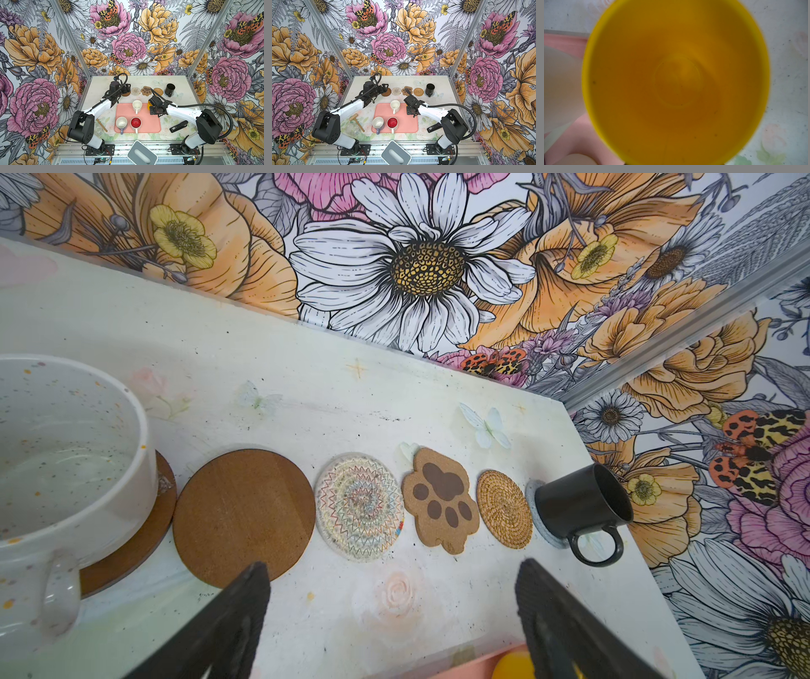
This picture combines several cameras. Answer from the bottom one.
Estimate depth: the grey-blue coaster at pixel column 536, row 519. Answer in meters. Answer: Approximately 0.441 m.
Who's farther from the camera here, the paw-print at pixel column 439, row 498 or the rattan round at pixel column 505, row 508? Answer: The rattan round.
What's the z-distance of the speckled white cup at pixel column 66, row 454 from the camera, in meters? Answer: Approximately 0.195 m.
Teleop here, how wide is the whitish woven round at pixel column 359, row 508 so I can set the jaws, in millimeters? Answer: Approximately 99 mm.
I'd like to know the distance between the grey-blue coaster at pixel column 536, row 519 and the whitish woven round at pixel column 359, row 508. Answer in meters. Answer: Approximately 0.301 m.
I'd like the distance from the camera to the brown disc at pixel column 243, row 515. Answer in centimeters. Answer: Approximately 23.9 cm.
